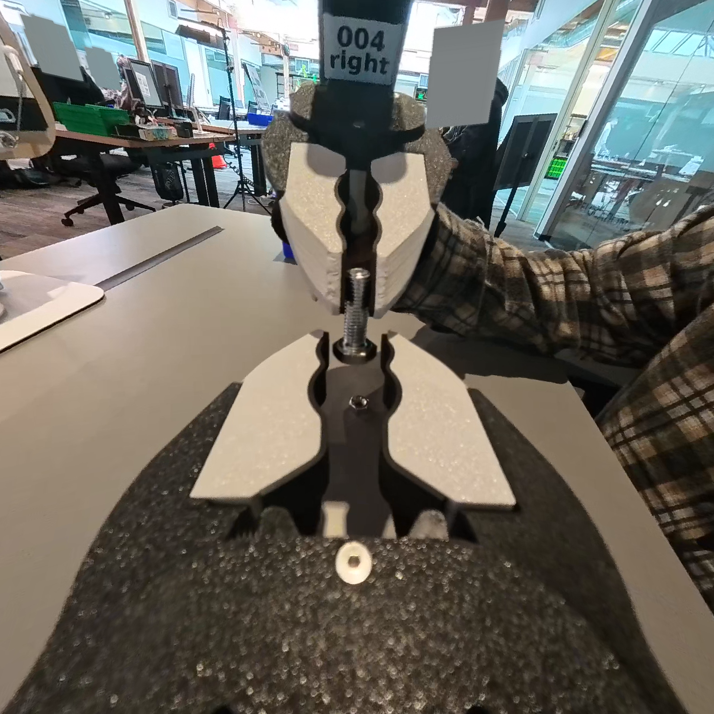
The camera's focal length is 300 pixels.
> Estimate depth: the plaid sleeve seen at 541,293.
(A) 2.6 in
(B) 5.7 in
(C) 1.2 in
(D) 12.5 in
(D) 12.5 in
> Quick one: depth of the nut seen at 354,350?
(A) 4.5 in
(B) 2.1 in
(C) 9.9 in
(A) 4.5 in
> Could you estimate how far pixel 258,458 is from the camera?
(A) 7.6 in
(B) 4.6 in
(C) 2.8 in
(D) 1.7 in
(C) 2.8 in
